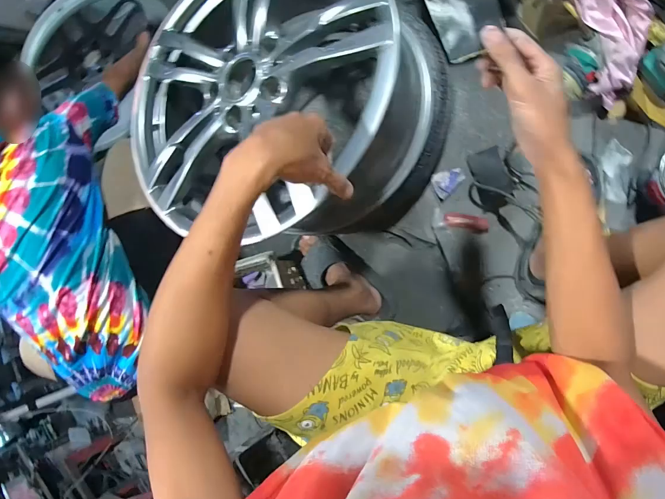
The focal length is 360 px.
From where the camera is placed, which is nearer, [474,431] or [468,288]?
[474,431]

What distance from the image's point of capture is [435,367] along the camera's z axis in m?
0.455

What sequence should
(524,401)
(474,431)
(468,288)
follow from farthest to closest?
(468,288), (524,401), (474,431)

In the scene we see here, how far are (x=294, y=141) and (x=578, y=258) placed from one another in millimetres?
277

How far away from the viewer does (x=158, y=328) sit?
0.281 metres

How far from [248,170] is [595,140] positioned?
651mm

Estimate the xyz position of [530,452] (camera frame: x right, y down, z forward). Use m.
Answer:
(0.125, 0.134, 0.183)

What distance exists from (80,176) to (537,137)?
2.410 feet

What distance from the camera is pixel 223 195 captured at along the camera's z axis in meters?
0.287

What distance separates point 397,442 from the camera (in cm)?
24.1

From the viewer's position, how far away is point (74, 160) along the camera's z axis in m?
0.558

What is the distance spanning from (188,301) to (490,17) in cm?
35.8

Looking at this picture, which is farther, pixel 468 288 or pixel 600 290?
pixel 468 288

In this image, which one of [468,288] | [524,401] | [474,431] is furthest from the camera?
[468,288]

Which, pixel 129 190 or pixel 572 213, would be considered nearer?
pixel 572 213

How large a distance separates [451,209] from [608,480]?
0.599 metres

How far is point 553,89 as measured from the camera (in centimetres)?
25.1

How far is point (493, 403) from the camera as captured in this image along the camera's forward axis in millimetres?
246

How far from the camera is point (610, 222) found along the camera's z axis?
1.803ft

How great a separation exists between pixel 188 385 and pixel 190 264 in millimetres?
107

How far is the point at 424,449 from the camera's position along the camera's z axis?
0.738 feet

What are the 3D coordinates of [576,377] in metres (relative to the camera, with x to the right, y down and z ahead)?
(0.215, 0.115, 0.254)

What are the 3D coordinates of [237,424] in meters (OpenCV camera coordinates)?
(-0.337, 0.578, 1.092)
